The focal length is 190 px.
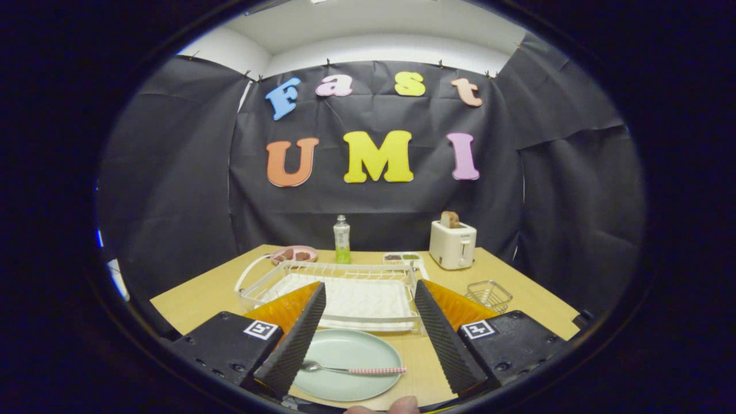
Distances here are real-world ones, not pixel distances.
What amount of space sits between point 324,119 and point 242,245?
3.083 feet

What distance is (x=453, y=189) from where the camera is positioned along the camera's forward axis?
2.810 ft

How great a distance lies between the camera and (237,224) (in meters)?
0.867

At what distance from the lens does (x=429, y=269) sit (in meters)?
0.603

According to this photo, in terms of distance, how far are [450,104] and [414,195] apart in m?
0.634

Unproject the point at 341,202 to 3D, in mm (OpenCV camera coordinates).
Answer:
(-151, -51, 875)

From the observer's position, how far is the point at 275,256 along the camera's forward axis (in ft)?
2.172

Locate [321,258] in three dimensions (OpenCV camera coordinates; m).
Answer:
(-0.220, 0.229, 0.744)

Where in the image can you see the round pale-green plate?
(351,349)

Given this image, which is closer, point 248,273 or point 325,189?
point 248,273

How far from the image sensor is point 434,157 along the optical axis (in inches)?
33.00

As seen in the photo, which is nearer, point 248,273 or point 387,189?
point 248,273

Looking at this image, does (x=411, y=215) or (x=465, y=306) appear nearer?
(x=465, y=306)

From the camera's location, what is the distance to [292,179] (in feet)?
2.824

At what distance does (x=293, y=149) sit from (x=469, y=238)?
3.029 feet

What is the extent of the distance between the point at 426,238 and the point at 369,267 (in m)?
0.448

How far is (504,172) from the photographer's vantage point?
82.0 centimetres

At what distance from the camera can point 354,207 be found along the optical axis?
2.879 feet
